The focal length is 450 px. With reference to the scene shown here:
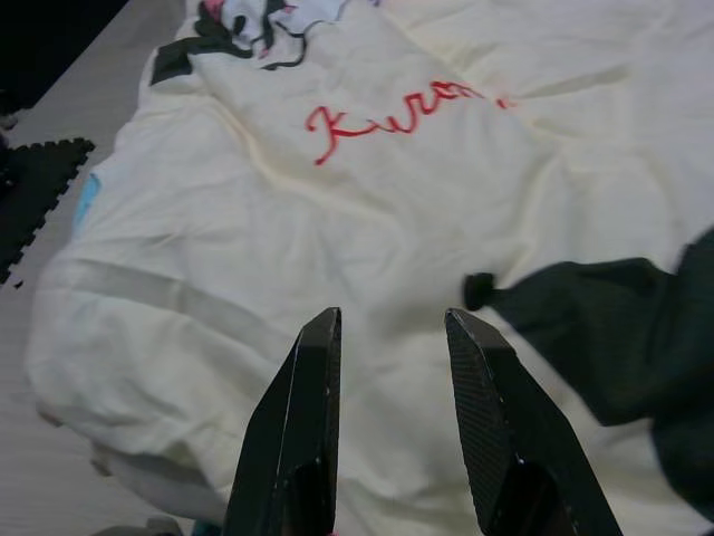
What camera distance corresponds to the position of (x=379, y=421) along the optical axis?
0.582ft

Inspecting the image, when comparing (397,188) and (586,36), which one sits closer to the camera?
(397,188)

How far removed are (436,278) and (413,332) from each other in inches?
0.99

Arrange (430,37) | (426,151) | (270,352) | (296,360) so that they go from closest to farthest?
(296,360) < (270,352) < (426,151) < (430,37)

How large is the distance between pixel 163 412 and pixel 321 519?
178mm

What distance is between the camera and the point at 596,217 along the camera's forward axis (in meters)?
0.20

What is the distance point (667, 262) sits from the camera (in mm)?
174

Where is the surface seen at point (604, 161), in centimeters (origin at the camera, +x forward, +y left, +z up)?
(22.3, -11.9, 5.2)

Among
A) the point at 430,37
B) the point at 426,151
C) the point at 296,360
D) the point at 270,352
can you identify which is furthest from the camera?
the point at 430,37

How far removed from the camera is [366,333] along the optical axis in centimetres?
18.8

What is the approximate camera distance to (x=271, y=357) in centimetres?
20.2

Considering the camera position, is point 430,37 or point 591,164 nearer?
point 591,164

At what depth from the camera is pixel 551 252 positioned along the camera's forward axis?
192 mm

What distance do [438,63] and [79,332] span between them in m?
0.27

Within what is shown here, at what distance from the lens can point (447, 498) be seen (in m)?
0.17

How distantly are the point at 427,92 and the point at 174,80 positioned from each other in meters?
0.25

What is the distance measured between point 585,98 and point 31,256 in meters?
1.17

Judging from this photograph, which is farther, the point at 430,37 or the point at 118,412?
the point at 430,37

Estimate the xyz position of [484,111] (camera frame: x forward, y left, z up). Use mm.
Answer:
(261, -72, 89)

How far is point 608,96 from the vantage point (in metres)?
0.26

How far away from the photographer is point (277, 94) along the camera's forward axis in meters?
0.31

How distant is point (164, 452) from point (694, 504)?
0.701 ft

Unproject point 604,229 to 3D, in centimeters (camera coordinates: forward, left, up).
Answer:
(19.4, -10.4, 1.6)
